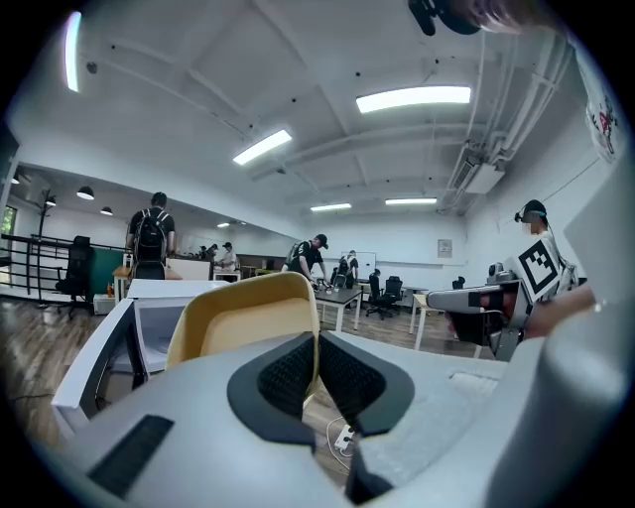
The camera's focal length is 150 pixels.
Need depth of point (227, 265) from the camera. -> 4.09 meters
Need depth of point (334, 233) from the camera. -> 5.70 meters
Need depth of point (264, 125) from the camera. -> 2.33 meters
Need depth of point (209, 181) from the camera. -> 2.93 meters
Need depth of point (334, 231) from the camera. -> 5.71 meters
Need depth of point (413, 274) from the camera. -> 4.48 meters
